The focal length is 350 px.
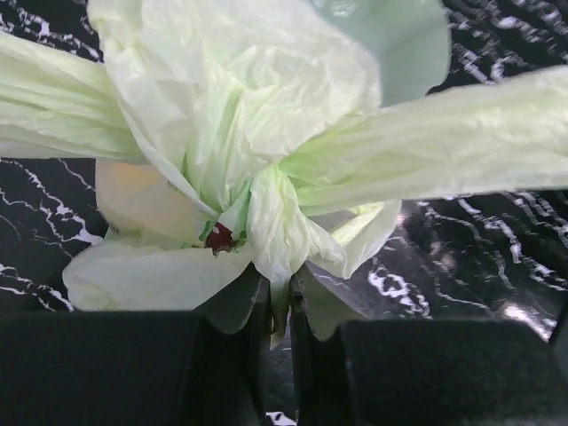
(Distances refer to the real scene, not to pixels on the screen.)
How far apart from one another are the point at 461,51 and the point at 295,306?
45.4 cm

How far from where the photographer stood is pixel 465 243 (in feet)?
1.214

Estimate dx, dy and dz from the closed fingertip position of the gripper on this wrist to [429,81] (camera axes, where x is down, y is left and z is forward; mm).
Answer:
(-149, -140, 179)

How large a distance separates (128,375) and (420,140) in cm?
13.6

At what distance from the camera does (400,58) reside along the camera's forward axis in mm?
365

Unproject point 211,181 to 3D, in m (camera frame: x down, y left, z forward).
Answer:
(-0.014, 0.029, 0.136)

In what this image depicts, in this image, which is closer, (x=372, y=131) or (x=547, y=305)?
(x=372, y=131)

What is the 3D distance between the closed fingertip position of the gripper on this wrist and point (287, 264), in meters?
0.030

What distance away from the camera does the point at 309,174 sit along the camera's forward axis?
143 millimetres

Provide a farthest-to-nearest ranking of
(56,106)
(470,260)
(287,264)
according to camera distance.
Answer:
(470,260) > (56,106) > (287,264)

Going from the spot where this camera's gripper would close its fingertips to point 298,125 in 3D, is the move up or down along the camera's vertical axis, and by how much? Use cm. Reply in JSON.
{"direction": "up", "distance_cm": 5.5}

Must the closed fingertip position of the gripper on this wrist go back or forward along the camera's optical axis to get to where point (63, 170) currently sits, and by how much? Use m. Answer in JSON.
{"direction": "forward", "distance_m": 0.154}

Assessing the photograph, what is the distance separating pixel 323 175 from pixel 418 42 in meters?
0.293

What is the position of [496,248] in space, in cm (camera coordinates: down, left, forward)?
(3.6, -23.2, 37.6)

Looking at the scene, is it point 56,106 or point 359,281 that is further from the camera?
point 359,281

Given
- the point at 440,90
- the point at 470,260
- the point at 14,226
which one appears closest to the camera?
the point at 14,226

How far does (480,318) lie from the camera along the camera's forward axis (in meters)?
0.356

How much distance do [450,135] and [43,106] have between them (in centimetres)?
16.4

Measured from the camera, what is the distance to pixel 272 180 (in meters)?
0.128

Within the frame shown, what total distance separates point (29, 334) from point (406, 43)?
1.354 feet

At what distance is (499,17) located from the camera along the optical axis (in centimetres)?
45.0

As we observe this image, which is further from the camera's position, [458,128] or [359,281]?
[359,281]

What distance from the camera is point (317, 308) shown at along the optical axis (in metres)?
0.089

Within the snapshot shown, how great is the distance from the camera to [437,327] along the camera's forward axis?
35mm

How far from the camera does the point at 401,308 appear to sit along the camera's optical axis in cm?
34.0

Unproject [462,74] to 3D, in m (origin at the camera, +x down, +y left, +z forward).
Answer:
(-0.172, -0.216, 0.417)

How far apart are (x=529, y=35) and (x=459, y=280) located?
351 millimetres
